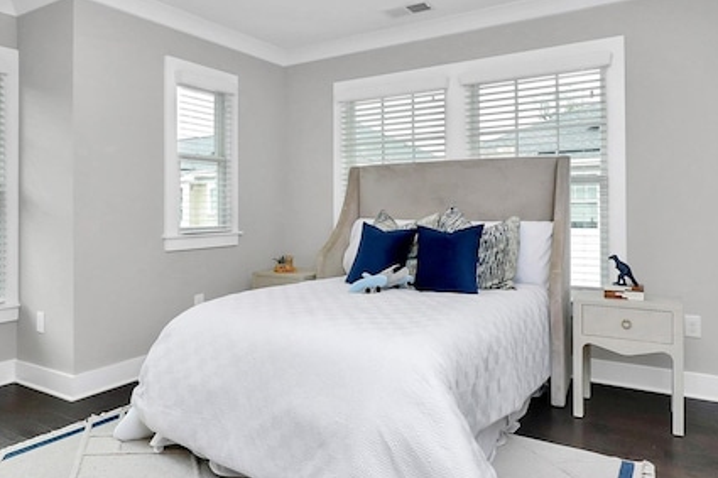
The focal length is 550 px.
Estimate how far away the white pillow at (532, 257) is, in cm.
331.4
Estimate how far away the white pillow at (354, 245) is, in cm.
391.0
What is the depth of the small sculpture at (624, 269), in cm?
306.6
